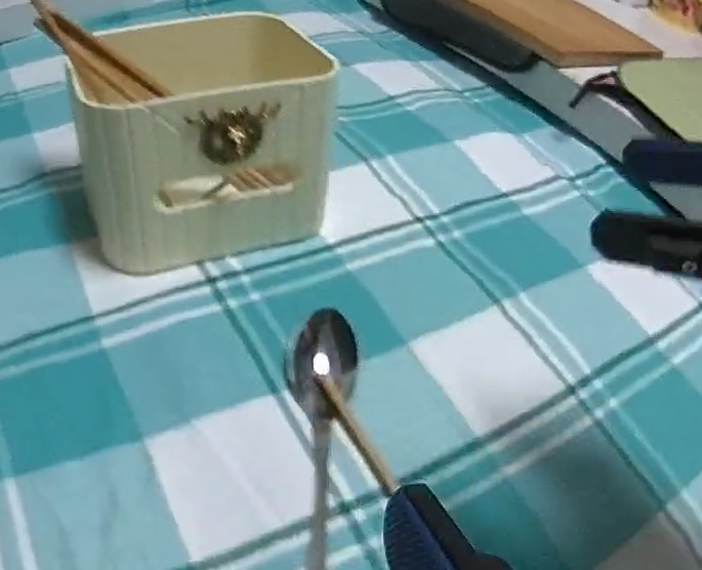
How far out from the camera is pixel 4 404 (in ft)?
0.991

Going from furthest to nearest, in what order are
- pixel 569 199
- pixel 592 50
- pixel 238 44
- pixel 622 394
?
pixel 592 50 > pixel 569 199 > pixel 238 44 > pixel 622 394

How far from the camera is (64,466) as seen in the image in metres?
0.283

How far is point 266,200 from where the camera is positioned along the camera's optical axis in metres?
0.401

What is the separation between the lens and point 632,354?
0.406 metres

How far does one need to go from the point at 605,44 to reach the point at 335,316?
1.660ft

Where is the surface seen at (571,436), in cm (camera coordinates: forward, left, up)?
(34.9, -13.3, -8.3)

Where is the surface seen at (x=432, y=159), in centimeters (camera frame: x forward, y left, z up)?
(53.9, -7.4, 10.7)

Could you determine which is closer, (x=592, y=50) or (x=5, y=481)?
(x=5, y=481)

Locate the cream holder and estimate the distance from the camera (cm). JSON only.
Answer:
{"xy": [206, 155], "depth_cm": 35.4}

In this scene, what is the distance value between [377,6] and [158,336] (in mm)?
628

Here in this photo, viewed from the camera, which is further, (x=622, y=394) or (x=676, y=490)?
(x=622, y=394)

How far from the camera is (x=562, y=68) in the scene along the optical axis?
23.67 inches

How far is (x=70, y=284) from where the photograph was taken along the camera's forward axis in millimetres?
376

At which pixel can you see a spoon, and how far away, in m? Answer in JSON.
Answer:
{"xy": [319, 462], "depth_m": 0.312}

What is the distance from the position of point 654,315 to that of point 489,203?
159 mm

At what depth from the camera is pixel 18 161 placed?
0.471 m

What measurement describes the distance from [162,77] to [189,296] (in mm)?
171

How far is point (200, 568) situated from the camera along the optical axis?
25.9 cm
